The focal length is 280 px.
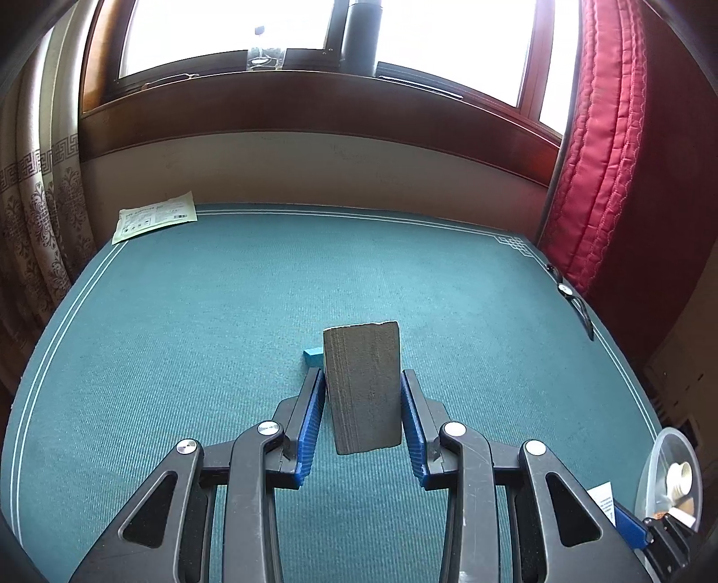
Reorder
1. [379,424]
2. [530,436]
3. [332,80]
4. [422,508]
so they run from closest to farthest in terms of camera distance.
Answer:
1. [379,424]
2. [422,508]
3. [530,436]
4. [332,80]

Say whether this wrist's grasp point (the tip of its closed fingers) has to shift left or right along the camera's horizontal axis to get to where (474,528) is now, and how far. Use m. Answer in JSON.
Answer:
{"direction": "right", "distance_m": 0.024}

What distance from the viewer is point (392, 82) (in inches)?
13.97

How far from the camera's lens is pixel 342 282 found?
0.971 ft

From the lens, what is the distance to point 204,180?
405 mm

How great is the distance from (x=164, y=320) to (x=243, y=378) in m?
0.105

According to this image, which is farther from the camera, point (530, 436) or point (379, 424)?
point (530, 436)

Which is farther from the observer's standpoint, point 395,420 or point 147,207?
point 147,207

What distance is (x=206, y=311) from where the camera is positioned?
0.761ft

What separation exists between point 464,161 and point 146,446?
60.8 centimetres

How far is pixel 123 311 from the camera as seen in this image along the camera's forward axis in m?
0.206

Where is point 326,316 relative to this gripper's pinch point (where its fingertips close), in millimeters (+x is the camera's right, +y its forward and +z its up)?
(-30, 123, 23)

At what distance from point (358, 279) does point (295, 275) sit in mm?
69

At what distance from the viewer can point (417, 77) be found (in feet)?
1.336

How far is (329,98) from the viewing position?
36.4 centimetres

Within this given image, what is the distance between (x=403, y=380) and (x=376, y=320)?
0.153m

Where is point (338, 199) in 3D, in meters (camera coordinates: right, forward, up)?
(-0.038, 0.471, 0.188)

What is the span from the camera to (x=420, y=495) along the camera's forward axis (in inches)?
5.71

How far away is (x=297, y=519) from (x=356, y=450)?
7.5cm

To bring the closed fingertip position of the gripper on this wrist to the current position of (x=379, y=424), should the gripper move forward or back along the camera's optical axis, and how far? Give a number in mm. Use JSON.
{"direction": "back", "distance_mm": 24}

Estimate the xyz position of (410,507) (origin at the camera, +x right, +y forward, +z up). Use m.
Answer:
(0.032, 0.138, -0.129)

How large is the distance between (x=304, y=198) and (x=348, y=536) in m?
0.477

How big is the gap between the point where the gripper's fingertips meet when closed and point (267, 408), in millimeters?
89

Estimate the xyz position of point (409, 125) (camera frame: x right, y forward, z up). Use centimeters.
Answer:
(8.7, 40.8, 31.4)

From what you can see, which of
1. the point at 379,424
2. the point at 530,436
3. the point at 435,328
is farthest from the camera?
the point at 435,328

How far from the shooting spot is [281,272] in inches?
11.47

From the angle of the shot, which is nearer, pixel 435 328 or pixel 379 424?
pixel 379 424
